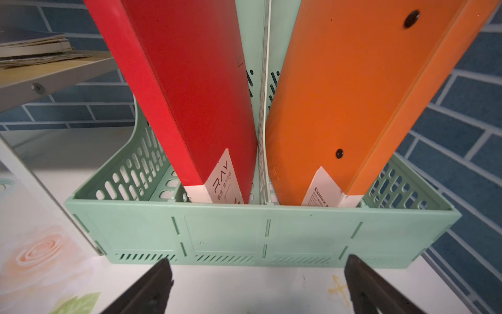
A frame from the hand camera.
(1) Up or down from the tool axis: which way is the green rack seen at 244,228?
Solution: Move the gripper down.
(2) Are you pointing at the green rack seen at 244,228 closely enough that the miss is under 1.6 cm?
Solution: Nope.
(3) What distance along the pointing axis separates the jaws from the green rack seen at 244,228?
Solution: The green rack seen at 244,228: 2.1 in.
